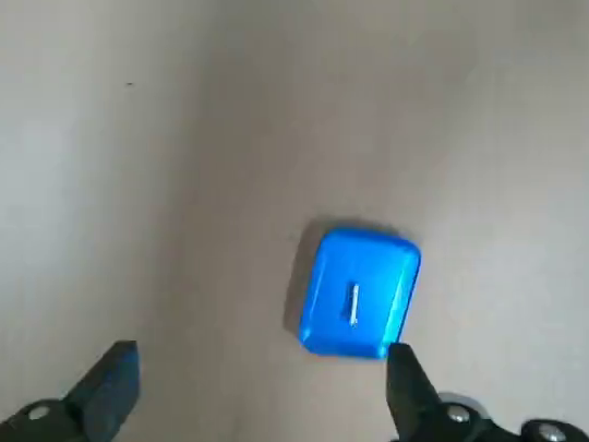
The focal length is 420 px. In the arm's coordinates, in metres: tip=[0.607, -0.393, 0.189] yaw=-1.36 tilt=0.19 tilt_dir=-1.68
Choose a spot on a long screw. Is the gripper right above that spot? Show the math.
Long screw: at (353, 305)
Spot straight below the gripper: (238, 232)
Offset right in the image ≈ 0.087 m
Offset up in the image ≈ -0.056 m
Image right, in the arm's axes = (cos(yaw), sin(yaw)) = (cos(-1.36), sin(-1.36)) = (0.209, -0.978)
Image up, in the arm's axes = (-sin(yaw), cos(yaw)) = (0.978, 0.209)
Move = offset right × image right + offset up × image up = 0.087 × (0.209, -0.978) + (-0.056) × (0.978, 0.209) = (-0.037, -0.097) m
Target = tip + move = (0.607, -0.393) + (-0.037, -0.097) = (0.570, -0.490) m
Length of the move = √((-0.037)² + (-0.097)²) = 0.104 m
Lined up (within 0.02 m)? 0.104 ≥ 0.02, so no
